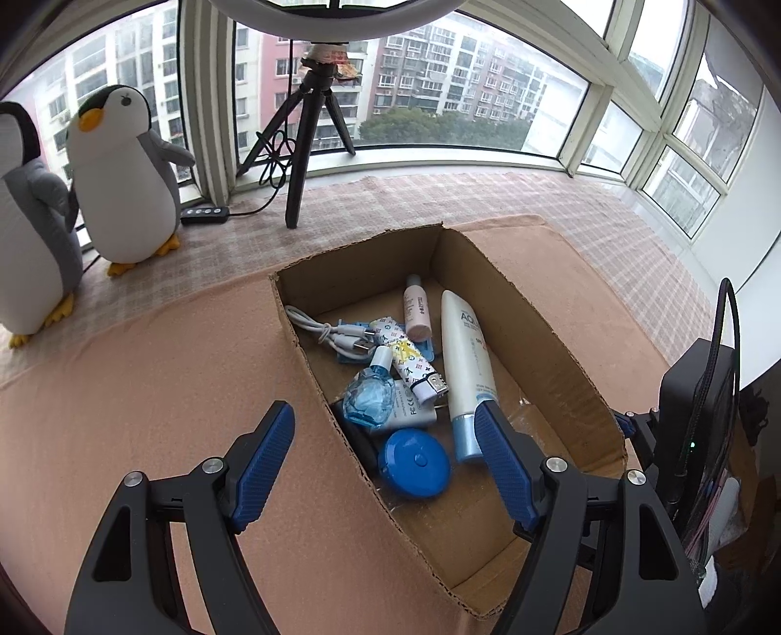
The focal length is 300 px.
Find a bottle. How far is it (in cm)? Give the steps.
Pixel: (367, 404)
Endpoints: (352, 381), (394, 390)
Span in the image = √((394 − 352)² + (390 − 381)²) = 43 px
True span ≈ 2.7 cm
Distance = focal length × true span ÷ span in the image = 300 × 2.7 ÷ 43 = 18.8 cm
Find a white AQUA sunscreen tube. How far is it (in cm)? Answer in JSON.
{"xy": [464, 351], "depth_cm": 21.1}
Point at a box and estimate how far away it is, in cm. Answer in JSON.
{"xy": [464, 539], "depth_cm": 16.1}
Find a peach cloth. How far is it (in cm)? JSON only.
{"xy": [155, 395], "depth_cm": 18.6}
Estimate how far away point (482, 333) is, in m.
0.26
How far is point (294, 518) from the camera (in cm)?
16.0
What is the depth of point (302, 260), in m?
0.20
